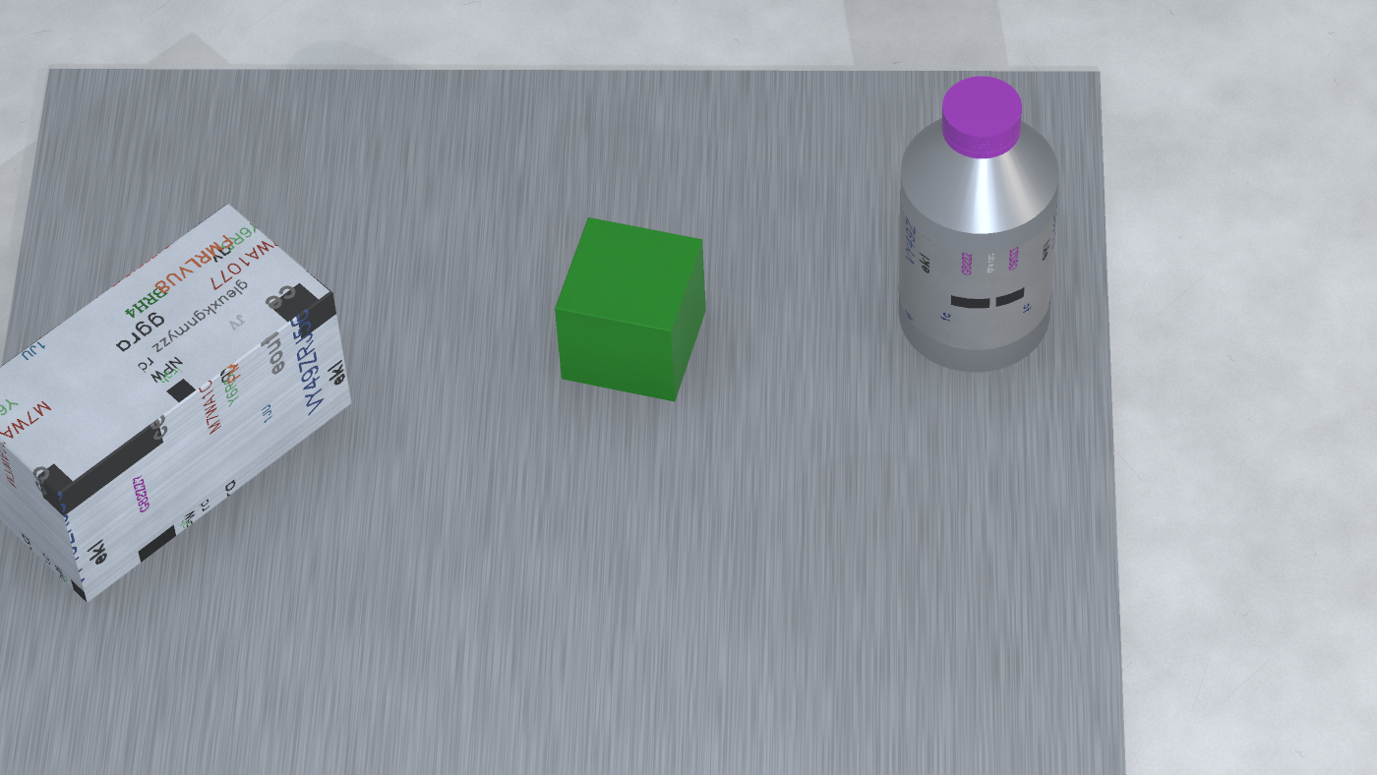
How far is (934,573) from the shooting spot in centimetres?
157.7

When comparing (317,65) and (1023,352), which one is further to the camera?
(317,65)

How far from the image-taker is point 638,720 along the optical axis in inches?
60.71

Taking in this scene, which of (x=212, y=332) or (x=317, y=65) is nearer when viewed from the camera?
(x=212, y=332)

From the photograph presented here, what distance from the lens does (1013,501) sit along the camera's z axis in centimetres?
159.6

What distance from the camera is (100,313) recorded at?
5.158 feet

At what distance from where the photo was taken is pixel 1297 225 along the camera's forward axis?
1675 millimetres

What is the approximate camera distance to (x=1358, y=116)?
5.605ft

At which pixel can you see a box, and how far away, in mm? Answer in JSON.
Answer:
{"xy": [164, 399], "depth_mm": 1547}

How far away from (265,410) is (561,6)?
26.5 centimetres

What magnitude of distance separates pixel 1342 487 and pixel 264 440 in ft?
1.38

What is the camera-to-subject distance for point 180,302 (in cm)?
157.4

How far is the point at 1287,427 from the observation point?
1.62 metres

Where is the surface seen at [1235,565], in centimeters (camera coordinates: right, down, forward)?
(21.0, 6.8, 157.8)

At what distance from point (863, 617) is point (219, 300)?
0.900 ft

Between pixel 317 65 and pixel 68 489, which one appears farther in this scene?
pixel 317 65

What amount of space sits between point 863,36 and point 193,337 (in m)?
0.34

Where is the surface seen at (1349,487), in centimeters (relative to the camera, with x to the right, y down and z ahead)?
(25.7, 3.9, 159.8)

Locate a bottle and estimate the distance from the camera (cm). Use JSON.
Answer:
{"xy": [977, 231], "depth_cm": 156.2}
